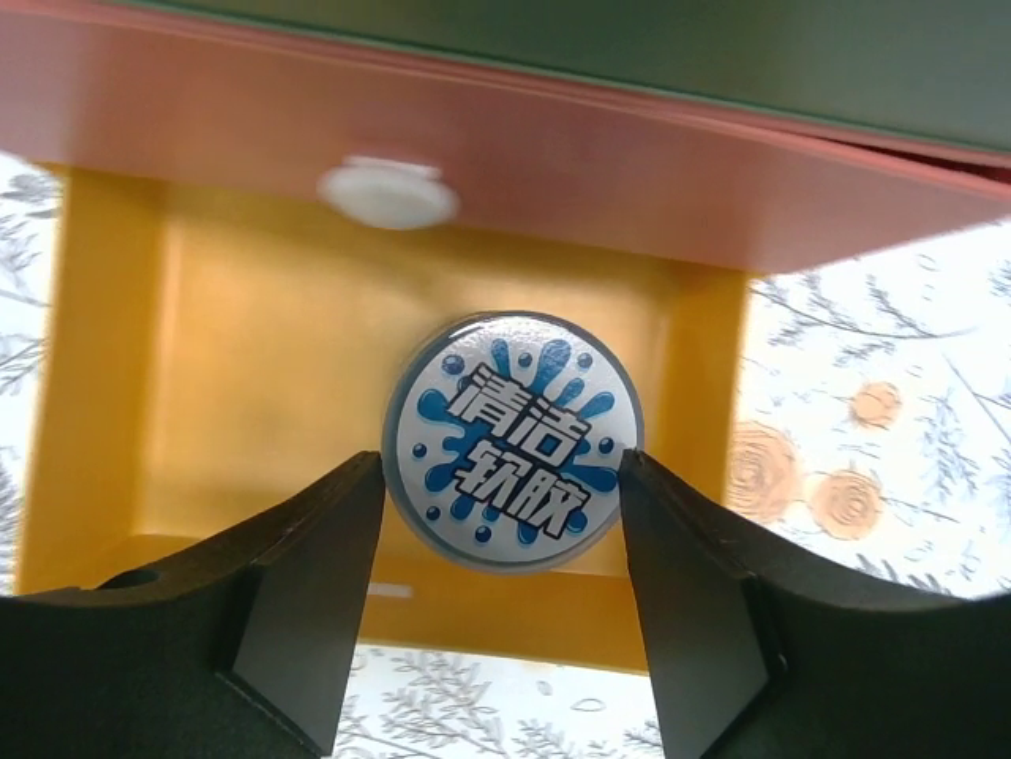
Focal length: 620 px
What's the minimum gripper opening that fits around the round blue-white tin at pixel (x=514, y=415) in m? about 0.053 m
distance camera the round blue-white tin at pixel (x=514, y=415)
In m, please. about 0.136 m
